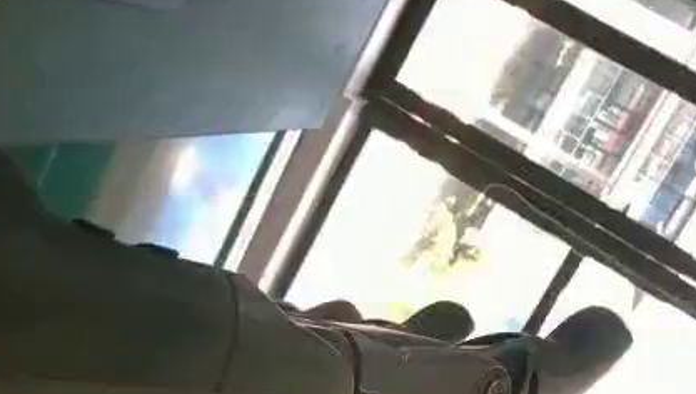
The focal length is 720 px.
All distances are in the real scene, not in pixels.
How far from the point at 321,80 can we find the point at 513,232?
1.788m

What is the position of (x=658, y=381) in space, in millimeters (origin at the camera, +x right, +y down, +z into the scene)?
(1032, 616, 2325)

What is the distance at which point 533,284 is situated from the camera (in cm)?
241.8

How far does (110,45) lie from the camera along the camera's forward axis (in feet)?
1.545

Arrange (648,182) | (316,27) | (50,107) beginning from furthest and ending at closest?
(648,182) > (316,27) > (50,107)

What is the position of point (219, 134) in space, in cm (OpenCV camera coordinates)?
(-11.1, -5.6, 65.7)

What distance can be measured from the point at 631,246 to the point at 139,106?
213.3cm

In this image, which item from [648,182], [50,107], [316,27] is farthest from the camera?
[648,182]

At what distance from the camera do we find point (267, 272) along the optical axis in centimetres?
258.0

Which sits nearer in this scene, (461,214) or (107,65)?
(107,65)

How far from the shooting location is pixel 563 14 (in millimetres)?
2412

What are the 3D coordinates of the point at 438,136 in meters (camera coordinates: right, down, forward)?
(0.320, -0.215, 2.511)

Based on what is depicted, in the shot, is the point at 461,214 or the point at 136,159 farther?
the point at 461,214

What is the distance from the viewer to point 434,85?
8.510 ft

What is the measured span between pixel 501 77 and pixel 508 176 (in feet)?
1.188

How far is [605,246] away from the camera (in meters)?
2.367

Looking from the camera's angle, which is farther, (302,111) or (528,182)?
(528,182)

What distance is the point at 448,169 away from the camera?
2.503 meters

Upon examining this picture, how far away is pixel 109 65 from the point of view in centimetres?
48.1

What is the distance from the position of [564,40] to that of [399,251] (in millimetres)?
941

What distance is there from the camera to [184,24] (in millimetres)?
521

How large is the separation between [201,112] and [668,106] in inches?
82.89

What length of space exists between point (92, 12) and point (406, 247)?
7.111ft
